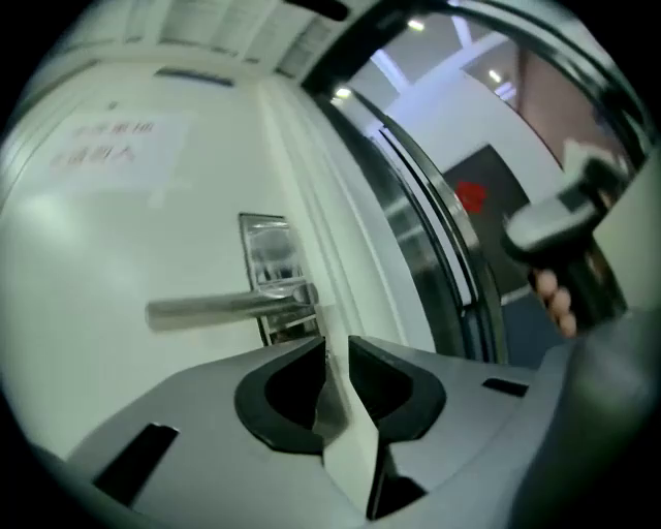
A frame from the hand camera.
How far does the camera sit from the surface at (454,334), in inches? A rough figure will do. 13
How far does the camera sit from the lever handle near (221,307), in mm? 79
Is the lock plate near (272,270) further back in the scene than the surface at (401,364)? Yes.
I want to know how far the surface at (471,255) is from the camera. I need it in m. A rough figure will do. 0.32
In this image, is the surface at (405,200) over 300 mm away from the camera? Yes.
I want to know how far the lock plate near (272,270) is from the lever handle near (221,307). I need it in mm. 96
